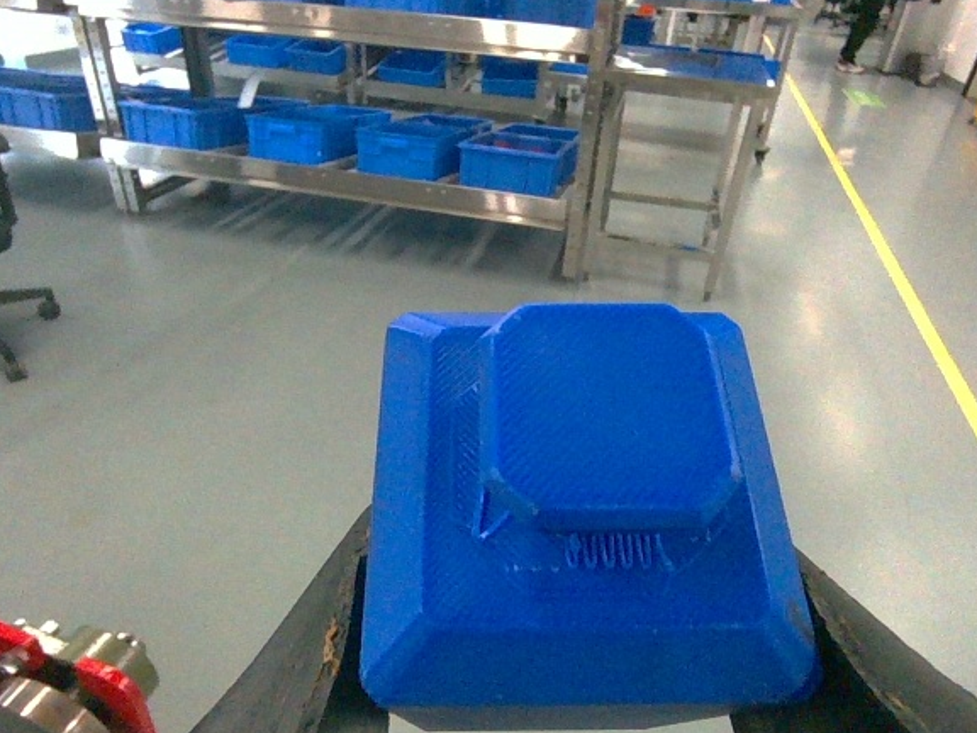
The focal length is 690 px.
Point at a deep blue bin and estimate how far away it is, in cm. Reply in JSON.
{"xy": [584, 562], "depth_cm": 6.7}
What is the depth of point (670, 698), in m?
0.071
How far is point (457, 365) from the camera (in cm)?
8.1
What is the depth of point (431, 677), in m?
0.067
